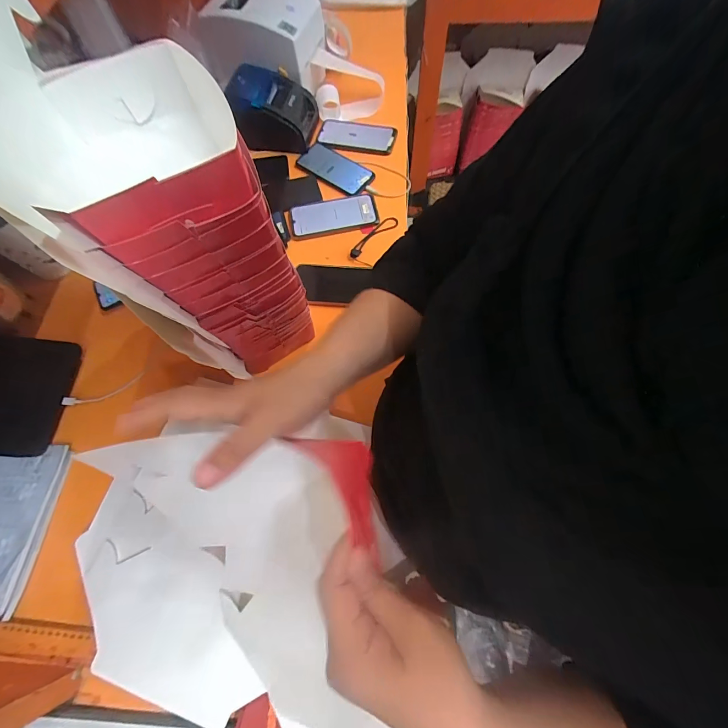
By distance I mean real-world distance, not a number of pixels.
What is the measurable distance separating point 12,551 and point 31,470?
101 mm

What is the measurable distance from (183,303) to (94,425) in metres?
0.334

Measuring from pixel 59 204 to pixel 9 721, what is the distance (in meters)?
0.503

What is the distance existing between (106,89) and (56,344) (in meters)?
0.431

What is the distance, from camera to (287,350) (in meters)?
0.563

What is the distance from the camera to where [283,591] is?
1.140ft

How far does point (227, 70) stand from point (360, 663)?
3.680 feet

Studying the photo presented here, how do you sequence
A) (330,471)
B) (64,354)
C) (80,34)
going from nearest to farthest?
1. (330,471)
2. (64,354)
3. (80,34)

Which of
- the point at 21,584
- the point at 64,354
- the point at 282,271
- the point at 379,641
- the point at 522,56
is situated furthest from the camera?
the point at 522,56

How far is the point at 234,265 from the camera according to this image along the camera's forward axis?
32.8 cm

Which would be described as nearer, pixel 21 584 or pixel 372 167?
pixel 21 584

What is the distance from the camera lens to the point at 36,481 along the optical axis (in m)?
0.482

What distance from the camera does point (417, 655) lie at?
0.638 ft

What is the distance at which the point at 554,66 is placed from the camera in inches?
47.28

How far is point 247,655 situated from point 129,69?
59.6cm

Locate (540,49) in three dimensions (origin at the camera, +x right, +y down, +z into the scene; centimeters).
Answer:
(57.7, -102.6, 113.2)

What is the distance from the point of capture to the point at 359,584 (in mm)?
212

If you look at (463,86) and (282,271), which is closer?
(282,271)

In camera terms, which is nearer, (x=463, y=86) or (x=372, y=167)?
(x=372, y=167)

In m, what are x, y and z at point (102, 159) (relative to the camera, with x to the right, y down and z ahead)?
(-0.263, -0.206, 0.349)

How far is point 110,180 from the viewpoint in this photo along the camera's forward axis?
37.0 centimetres

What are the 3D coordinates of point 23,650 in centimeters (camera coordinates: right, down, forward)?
(-41.3, 34.8, 42.1)

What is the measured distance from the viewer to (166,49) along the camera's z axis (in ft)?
0.997
